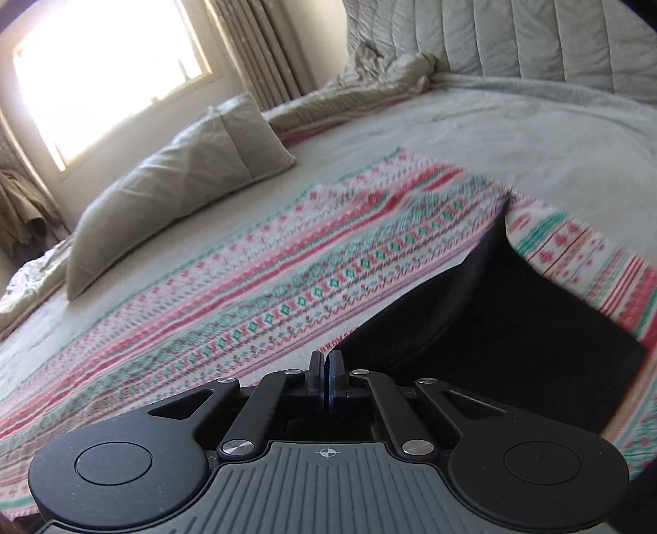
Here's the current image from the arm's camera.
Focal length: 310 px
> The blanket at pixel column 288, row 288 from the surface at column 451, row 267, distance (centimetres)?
around 15.4 centimeters
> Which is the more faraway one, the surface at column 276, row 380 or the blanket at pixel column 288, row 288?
the blanket at pixel column 288, row 288
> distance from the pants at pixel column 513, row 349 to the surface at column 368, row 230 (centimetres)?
around 20.6 centimeters
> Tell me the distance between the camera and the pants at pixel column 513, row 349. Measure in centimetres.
around 15.7 centimeters
